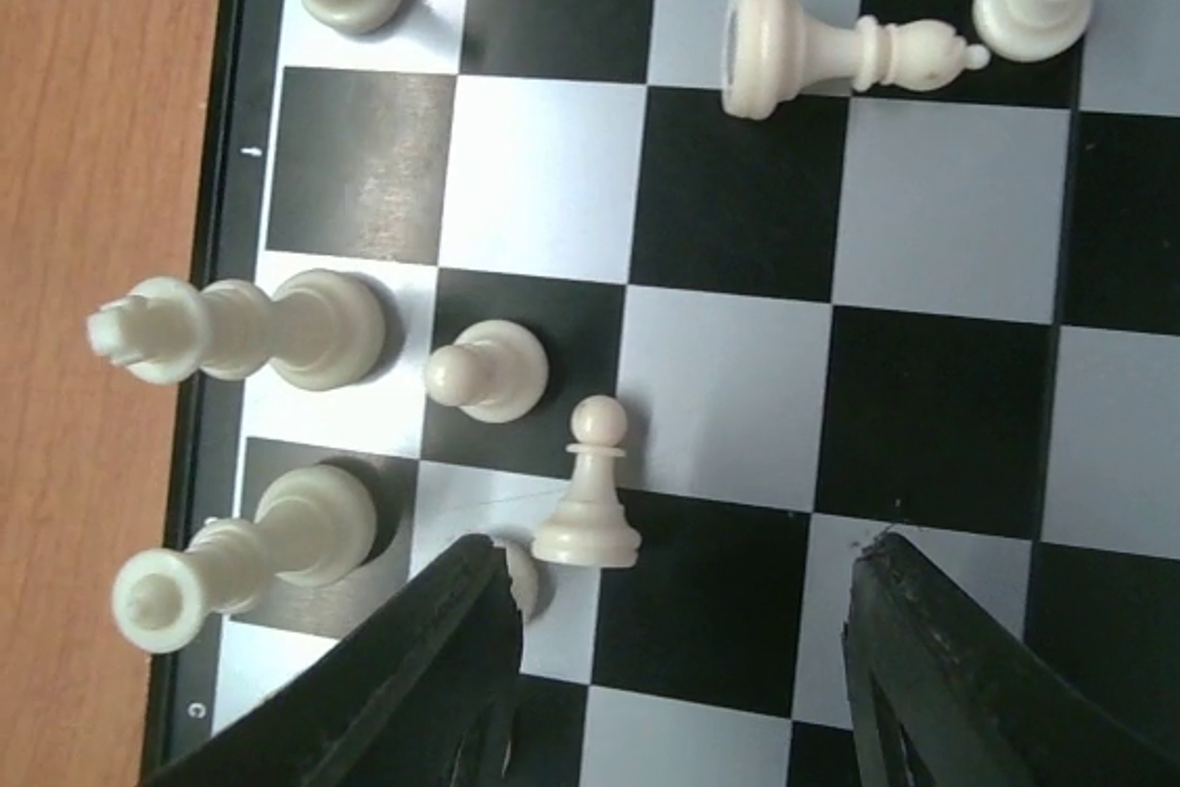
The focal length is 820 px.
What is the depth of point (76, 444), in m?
0.162
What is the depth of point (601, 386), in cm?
12.9
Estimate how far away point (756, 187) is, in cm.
12.6
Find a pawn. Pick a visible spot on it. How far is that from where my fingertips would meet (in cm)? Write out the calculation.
Where the fingertips would meet: pixel (679, 578), depth ≈ 9.5 cm
Pawn: pixel (586, 509), depth ≈ 12.0 cm
Forward = object depth − fingertip depth = 12.0 − 9.5 = 2.5 cm
Right of the fingertips ≈ -1.3 cm
Down from the fingertips ≈ -0.1 cm
Distance = √(forward² + right² + down²) = √(2.5² + (-1.3)² + (-0.1)²) = 2.8 cm
